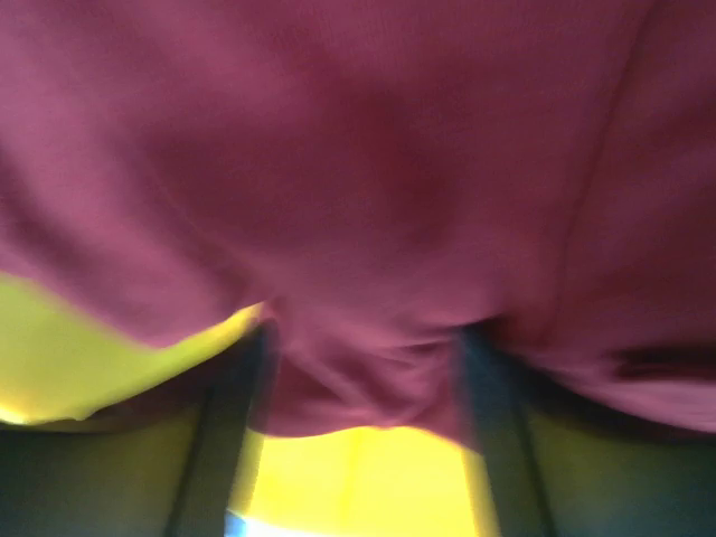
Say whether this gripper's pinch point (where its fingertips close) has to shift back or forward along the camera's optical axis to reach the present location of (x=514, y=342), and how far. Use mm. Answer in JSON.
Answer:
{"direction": "back", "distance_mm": 38}

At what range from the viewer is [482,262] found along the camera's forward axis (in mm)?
96

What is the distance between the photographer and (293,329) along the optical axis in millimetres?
134

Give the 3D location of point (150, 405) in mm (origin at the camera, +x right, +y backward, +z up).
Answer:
(-38, -76, -23)

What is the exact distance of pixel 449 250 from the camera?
0.313 feet

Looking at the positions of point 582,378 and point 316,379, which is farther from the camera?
point 316,379

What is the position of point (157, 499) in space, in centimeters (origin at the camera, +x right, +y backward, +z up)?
(-3.2, -6.5, -3.5)

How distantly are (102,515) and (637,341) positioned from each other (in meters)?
0.098

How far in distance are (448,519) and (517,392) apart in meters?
0.112

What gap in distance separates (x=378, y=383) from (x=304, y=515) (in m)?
0.105

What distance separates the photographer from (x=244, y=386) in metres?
0.110

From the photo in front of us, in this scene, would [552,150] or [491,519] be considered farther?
[491,519]

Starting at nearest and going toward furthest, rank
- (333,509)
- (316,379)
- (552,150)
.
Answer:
(552,150), (316,379), (333,509)

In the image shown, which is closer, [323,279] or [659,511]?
[659,511]

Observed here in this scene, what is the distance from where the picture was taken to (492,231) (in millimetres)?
91

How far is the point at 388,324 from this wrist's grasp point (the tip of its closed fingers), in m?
0.037

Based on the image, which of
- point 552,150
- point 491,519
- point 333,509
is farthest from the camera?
point 333,509

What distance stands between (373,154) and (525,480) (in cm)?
6.6

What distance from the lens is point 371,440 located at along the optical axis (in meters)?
0.199

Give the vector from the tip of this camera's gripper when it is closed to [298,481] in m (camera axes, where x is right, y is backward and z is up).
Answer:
(-0.031, -0.055, -0.078)

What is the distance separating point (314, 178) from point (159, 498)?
6.0cm

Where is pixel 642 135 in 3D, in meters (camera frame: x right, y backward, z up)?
(0.044, -0.068, 0.022)

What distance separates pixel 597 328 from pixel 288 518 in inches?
6.96

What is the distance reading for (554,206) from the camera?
0.084 meters

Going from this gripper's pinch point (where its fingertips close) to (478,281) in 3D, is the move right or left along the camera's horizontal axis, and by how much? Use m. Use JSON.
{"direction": "right", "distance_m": 0.027}

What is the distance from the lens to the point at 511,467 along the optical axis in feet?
0.286

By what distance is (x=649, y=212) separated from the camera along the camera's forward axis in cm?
7.5
